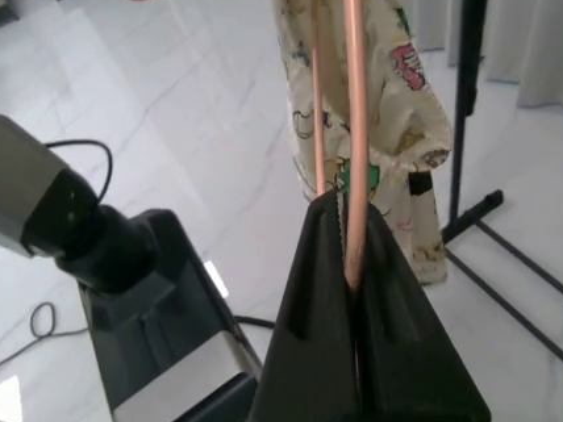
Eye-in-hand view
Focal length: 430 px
(1) Please give distance of point <165, 191> from point <207, 308>. (Unit: mm) Answer in JSON.
Solution: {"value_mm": 1278}
(2) I'm wondering how far point <262, 297> is from point <474, 209>. (Unit: mm) Answer in JSON.
Solution: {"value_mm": 682}
(3) From the camera's point of view, is point <188, 267> or point <262, 297> farther away? Answer in JSON.
Solution: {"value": "point <262, 297>"}
(4) Looking from the camera, how much further away is point <165, 191> than point <520, 360>? (Unit: mm) Answer in JSON.
Solution: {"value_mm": 685}
(5) Quick one: point <207, 308> nearer the lens than point <468, 263>? Answer in JSON.
Solution: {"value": true}
